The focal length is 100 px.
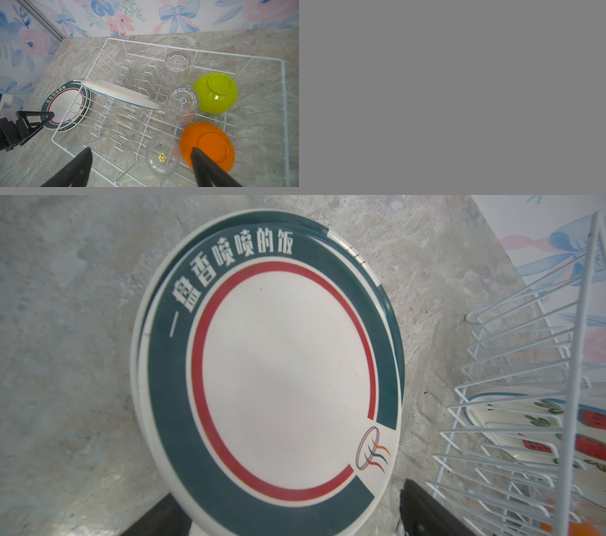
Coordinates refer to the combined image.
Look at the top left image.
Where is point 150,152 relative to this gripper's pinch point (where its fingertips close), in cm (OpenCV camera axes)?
(1.9, 5.8, 11.1)

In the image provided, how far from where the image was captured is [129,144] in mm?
329

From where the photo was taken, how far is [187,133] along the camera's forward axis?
0.823 feet

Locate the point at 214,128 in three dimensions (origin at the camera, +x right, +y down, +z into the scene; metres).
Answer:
(0.159, 0.071, 0.229)

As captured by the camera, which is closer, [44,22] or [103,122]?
[103,122]

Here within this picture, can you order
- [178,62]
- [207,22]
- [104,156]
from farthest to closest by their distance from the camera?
[207,22]
[104,156]
[178,62]

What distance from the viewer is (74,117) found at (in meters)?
0.388

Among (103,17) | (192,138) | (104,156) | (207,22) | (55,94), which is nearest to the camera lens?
(192,138)

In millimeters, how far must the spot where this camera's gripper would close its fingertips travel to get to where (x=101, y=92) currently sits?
123

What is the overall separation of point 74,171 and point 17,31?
76.1 cm

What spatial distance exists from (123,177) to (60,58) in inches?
24.72

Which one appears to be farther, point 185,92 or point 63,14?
point 63,14

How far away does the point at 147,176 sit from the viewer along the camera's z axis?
28.9 centimetres

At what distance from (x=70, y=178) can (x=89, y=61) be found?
0.529 meters

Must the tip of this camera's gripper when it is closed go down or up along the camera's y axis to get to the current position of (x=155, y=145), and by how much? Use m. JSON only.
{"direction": "down", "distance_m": 0.045}

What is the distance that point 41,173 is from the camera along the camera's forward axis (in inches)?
14.15

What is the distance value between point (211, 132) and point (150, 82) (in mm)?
238

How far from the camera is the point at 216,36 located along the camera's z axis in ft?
1.311

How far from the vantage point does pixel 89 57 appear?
1.711ft

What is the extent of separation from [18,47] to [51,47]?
0.478ft

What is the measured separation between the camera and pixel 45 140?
406 millimetres

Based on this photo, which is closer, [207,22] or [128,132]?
[128,132]

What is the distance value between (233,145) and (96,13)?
67.5 centimetres

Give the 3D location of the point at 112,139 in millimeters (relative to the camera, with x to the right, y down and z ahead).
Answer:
(-96, 141, 348)

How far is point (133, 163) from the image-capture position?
308mm

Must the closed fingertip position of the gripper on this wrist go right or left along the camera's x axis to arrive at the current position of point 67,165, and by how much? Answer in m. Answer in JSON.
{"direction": "left", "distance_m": 0.050}

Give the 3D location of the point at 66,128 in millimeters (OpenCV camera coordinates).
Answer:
(-268, 115, 376)
